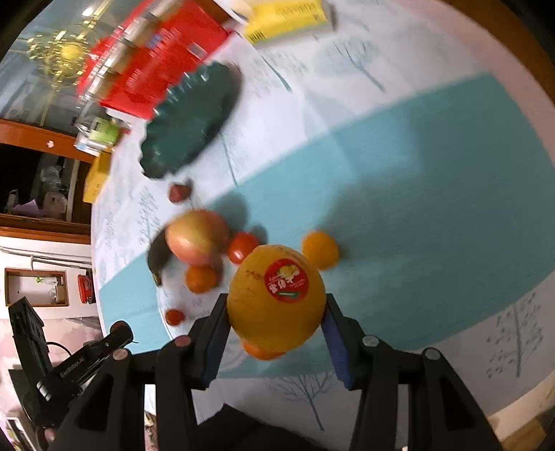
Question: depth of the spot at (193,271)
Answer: It's 23.2 cm away.

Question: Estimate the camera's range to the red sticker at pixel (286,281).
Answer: I'd estimate 9.0 cm.

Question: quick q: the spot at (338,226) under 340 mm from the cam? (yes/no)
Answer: yes

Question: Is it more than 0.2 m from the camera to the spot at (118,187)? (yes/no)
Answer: yes

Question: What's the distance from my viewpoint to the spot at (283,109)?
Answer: 24.3 cm, roughly.

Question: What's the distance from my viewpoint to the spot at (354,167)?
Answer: It's roughly 19.4 cm from the lens.

